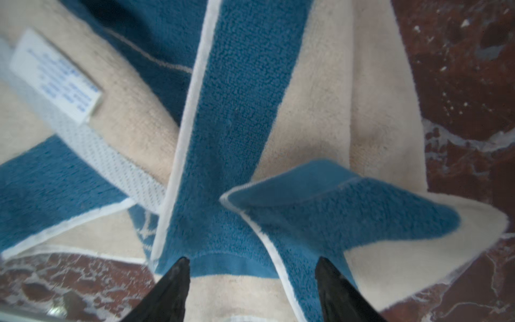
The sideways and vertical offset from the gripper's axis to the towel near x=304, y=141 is 3.3 centimeters right and 5.0 centimeters up.
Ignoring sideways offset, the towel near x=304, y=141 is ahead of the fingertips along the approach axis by 3.7 centimeters.
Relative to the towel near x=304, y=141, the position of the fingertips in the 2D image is lower.
